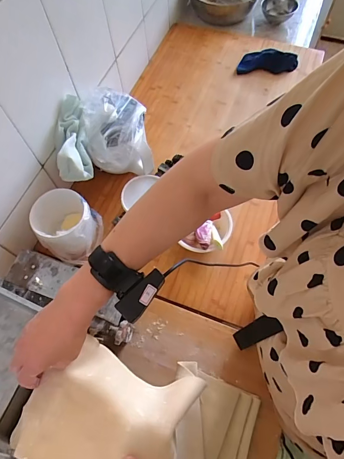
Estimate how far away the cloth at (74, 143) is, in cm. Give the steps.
Edge pixels: (66, 94), (81, 181)
Actual size ≈ 20.4 cm
Size in pixels = √((81 - 66)² + (181 - 94)²) = 88 px
Focal length ≈ 310 px
Distance = focal length · actual size / size in pixels = 310 · 20.4 / 88 = 71.9 cm
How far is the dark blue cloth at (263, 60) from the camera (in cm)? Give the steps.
Edge pixels: (237, 64), (298, 64)
Actual size ≈ 20.9 cm
Size in pixels = 298 - 237 = 61 px
Distance = focal length · actual size / size in pixels = 310 · 20.9 / 61 = 106.2 cm
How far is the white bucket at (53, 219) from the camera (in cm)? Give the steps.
Edge pixels: (38, 198), (92, 251)
Actual size ≈ 18.2 cm
Size in pixels = √((92 - 38)² + (251 - 198)²) = 76 px
Distance = focal length · actual size / size in pixels = 310 · 18.2 / 76 = 74.2 cm
